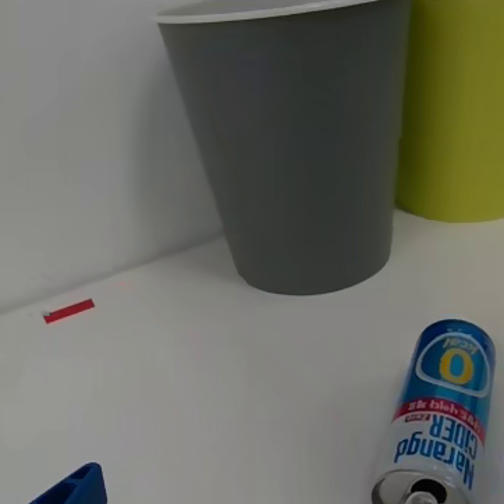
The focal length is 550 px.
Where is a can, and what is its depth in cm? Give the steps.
Pixel: (440, 423)
Opposite edges: (394, 416), (485, 440)
Size in pixels = √((485 - 394)² + (440 - 416)²) = 94 px
Real size ≈ 5.0 cm
Depth = focal length · real size / size in pixels = 550 · 5.0 / 94 = 29.3 cm
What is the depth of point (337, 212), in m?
0.448
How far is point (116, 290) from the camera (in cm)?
54.4
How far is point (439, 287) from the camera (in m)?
0.485
